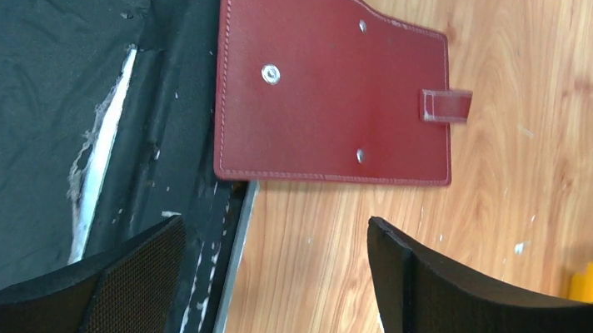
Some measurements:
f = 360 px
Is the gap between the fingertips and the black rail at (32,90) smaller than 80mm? no
